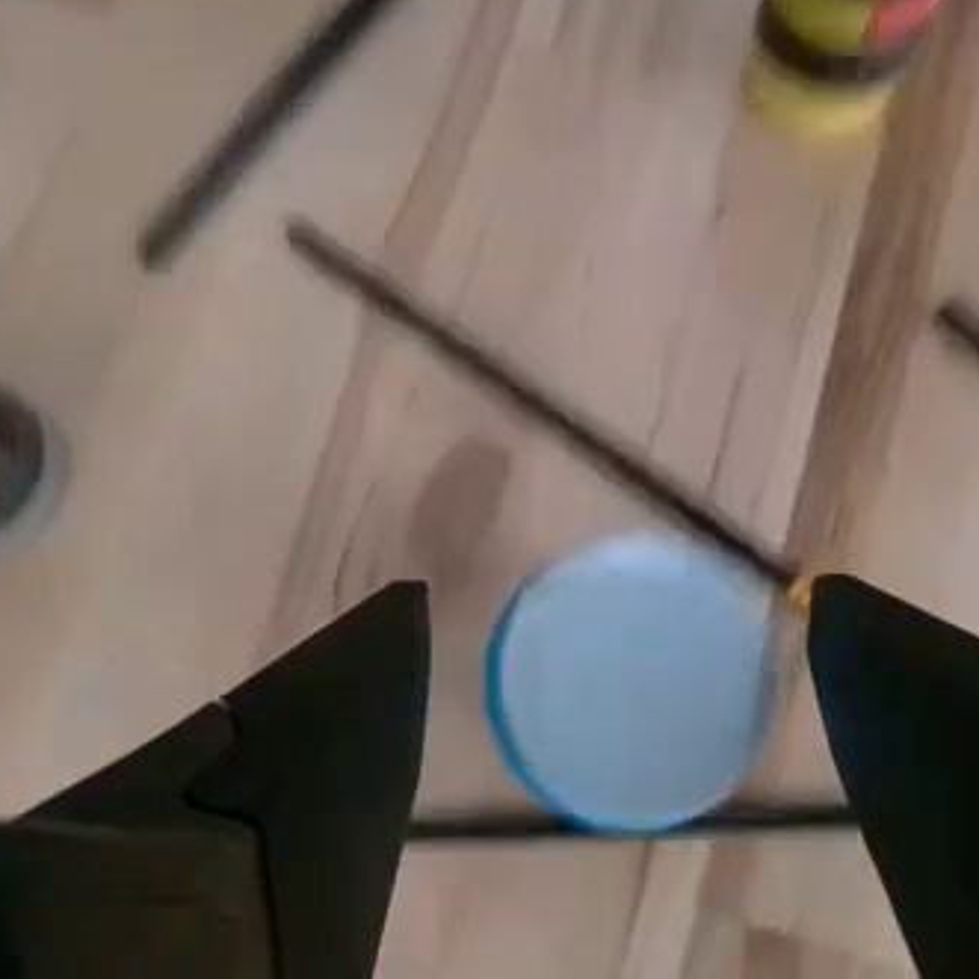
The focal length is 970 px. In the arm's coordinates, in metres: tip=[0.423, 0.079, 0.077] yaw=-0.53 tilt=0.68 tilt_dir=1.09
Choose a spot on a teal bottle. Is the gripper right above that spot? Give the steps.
Teal bottle: at (637, 675)
Going straight down, the gripper lands at: (639, 611)
Error right in the picture ≈ -0.001 m
Error up in the picture ≈ -0.009 m
Picture right, in the arm's axes = (cos(yaw), sin(yaw)) = (cos(-0.53), sin(-0.53)) = (0.863, -0.506)
Picture up, in the arm's axes = (-sin(yaw), cos(yaw)) = (0.506, 0.863)
Move = error right * picture right + error up * picture up = -0.001 * (0.863, -0.506) + (-0.009) * (0.506, 0.863) = (-0.005, -0.007) m
New position = tip + move = (0.423, 0.079) + (-0.005, -0.007) = (0.418, 0.072) m
Distance to move = sqrt((-0.005)^2 + (-0.007)^2) = 0.009 m
Lined up (within 0.02 m)? 0.009 < 0.02, so yes
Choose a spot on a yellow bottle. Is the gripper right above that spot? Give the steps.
Yellow bottle: at (844, 1)
Going straight down, the gripper lands at: (639, 611)
Error right in the picture ≈ 0.043 m
Error up in the picture ≈ 0.117 m
Picture right, in the arm's axes = (cos(yaw), sin(yaw)) = (cos(-0.53), sin(-0.53)) = (0.863, -0.506)
Picture up, in the arm's axes = (-sin(yaw), cos(yaw)) = (0.506, 0.863)
Move = error right * picture right + error up * picture up = 0.043 * (0.863, -0.506) + 0.117 * (0.506, 0.863) = (0.096, 0.079) m
New position = tip + move = (0.423, 0.079) + (0.096, 0.079) = (0.519, 0.158) m
Distance to move = sqrt(0.096^2 + 0.079^2) = 0.124 m
Lined up (within 0.02 m)? 0.124 >= 0.02, so no
